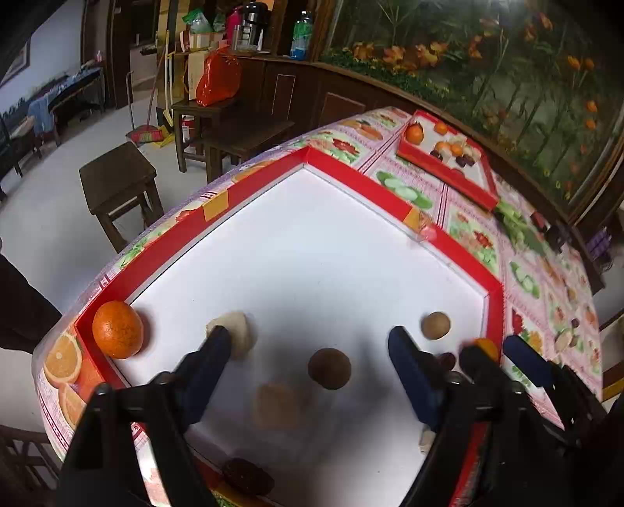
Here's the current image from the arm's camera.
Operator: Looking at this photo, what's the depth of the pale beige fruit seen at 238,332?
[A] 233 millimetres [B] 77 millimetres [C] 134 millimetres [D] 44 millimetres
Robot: [C]
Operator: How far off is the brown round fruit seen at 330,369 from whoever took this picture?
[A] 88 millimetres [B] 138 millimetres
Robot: [B]
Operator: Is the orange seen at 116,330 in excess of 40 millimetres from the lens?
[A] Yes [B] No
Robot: [A]
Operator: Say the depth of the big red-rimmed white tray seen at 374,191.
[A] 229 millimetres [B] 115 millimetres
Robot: [A]
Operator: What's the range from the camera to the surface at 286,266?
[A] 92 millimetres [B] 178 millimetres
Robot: [B]
